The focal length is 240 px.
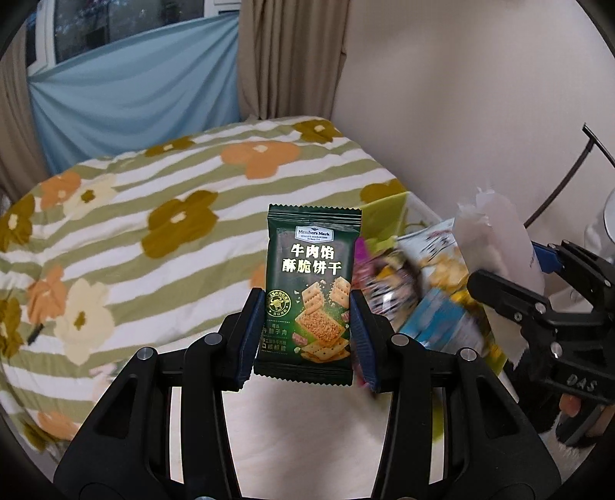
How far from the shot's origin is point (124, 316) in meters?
0.50

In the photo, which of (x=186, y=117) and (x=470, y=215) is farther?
(x=186, y=117)

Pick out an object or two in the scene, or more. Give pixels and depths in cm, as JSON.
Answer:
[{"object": "frosted packet", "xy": [496, 234], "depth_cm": 12.2}, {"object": "dark green cracker packet", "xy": [311, 276], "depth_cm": 11.7}]

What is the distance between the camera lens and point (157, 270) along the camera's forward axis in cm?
60.4

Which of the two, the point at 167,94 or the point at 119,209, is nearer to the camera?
the point at 119,209

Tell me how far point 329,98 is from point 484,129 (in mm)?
970

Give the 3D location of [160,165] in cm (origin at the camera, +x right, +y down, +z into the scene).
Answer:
(-62.2, -30.3, 83.1)

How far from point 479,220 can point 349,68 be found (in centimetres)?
136.6

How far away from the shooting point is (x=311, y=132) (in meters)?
1.15

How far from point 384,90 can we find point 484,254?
1163mm

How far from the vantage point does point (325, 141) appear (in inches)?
42.99

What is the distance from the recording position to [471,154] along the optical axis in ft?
2.38

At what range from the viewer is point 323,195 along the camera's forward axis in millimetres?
865

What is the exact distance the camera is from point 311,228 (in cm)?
12.1

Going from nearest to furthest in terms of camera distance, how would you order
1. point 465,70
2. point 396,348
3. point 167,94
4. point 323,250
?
point 396,348 → point 323,250 → point 465,70 → point 167,94

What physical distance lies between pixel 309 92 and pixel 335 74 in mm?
202

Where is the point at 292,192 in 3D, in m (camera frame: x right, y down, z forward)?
(-0.053, -0.162, 0.856)

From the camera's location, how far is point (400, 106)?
0.94 meters
